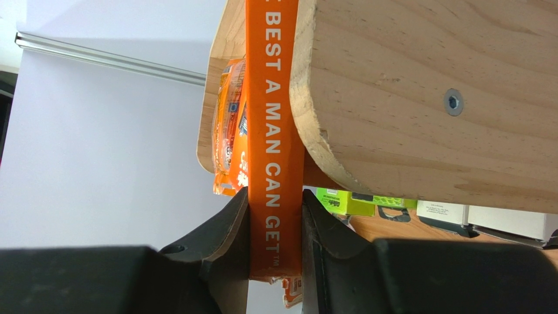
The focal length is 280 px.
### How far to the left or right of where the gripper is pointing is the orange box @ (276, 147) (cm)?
Right by 0.1 cm.

